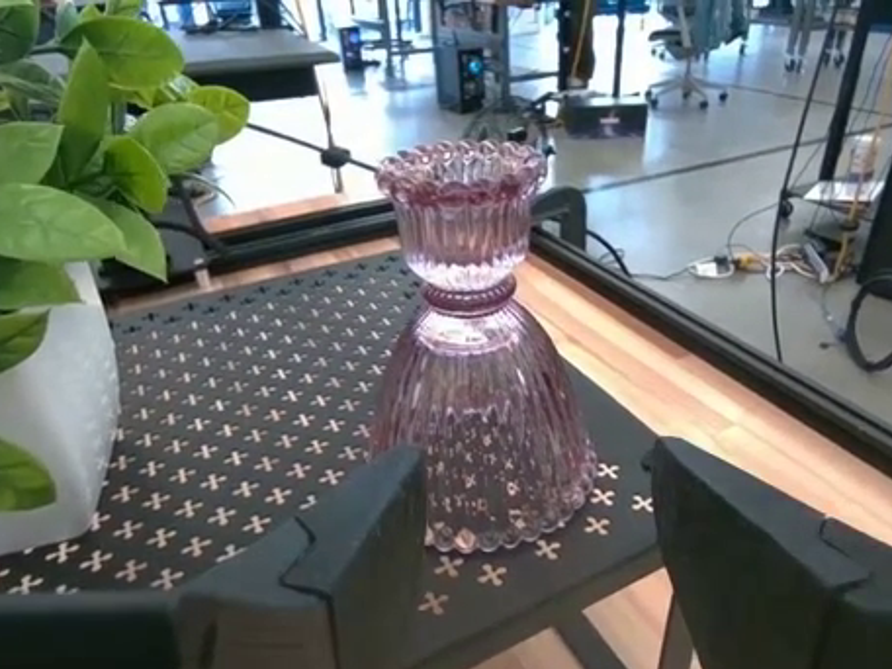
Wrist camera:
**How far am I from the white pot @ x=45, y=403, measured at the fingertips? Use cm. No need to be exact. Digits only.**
12

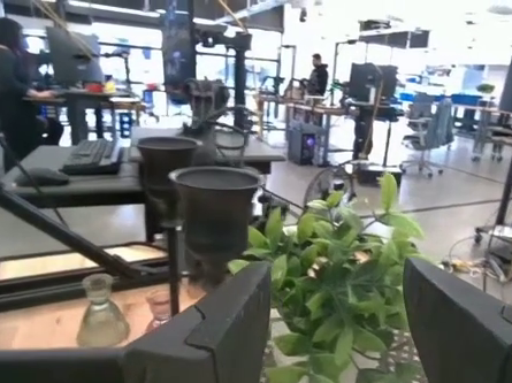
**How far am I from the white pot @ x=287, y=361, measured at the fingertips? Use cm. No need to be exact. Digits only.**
15

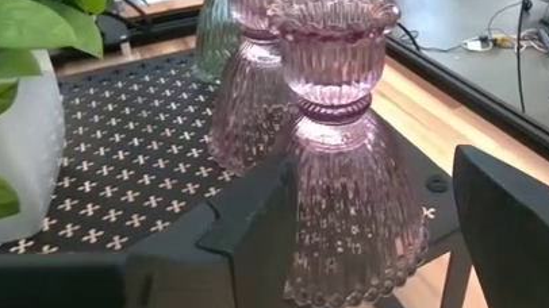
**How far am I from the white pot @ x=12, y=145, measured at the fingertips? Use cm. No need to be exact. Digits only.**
13

